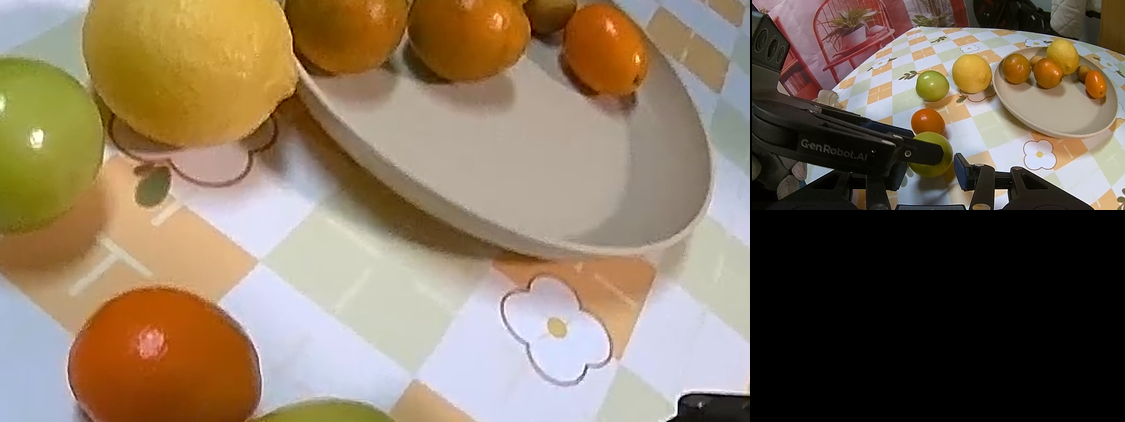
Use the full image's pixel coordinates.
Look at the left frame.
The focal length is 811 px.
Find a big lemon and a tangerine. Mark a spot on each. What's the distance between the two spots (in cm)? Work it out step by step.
Big lemon: at (186, 52), depth ≈ 20.7 cm
Tangerine: at (162, 367), depth ≈ 16.7 cm
Offset across the image ≈ 7.8 cm
Depth offset = 20.7 − 16.7 = 4.0 cm
Straight-line distance = √(offset across the image² + depth offset²) = √(7.8² + 4.0²) = 8.8 cm
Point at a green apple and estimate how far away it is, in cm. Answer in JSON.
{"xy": [13, 144], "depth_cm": 18.0}
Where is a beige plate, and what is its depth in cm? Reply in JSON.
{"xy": [545, 192], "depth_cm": 28.6}
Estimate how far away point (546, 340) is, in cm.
25.2
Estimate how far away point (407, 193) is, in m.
0.24
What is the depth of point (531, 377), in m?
0.24
